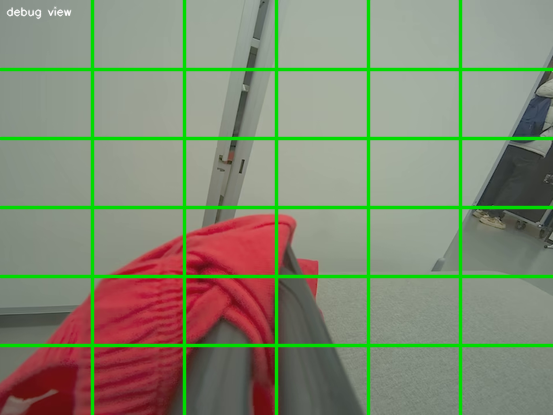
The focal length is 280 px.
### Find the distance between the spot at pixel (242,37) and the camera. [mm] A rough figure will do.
~573 millimetres

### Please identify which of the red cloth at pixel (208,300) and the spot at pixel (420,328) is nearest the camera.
the red cloth at pixel (208,300)

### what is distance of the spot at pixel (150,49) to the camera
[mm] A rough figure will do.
~512 millimetres

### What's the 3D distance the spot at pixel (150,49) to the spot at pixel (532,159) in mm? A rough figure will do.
~3719 millimetres

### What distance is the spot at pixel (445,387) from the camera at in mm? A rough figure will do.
~361 millimetres

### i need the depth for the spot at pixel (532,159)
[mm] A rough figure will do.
~2942 millimetres

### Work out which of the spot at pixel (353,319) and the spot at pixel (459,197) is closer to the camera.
the spot at pixel (353,319)

